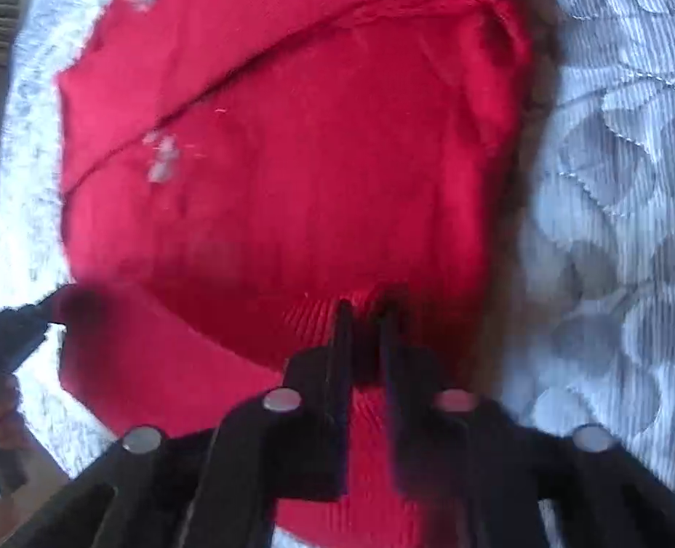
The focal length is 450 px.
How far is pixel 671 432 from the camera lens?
9.7 cm

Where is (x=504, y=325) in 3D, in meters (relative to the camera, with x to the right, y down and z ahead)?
(0.053, 0.018, 0.137)

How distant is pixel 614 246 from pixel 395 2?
0.398 feet

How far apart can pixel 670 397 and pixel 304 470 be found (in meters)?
0.10

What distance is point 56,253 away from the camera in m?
0.44

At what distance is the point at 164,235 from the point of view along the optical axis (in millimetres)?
269

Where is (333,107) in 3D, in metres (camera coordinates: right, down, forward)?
(-0.002, -0.069, 0.177)

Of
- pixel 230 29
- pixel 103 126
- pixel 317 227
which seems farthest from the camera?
pixel 103 126

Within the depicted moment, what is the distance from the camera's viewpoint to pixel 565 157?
119 millimetres

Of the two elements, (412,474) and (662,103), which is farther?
(662,103)

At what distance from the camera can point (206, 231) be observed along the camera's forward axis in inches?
9.42

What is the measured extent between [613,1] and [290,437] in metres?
0.15

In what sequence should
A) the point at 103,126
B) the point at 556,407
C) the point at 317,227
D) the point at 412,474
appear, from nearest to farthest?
the point at 412,474 → the point at 556,407 → the point at 317,227 → the point at 103,126

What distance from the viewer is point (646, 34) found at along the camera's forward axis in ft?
0.31

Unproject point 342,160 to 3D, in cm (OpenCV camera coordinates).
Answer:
(0.2, -4.5, 17.5)

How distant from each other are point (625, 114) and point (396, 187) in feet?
0.27

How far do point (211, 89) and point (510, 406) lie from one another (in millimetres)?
223

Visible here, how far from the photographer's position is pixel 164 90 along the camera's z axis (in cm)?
26.7

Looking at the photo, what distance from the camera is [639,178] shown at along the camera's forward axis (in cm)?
10.3

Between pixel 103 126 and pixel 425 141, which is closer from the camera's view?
pixel 425 141

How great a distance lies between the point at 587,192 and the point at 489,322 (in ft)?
0.17

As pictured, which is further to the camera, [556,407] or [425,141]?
[425,141]

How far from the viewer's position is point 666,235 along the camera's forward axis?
0.324 feet
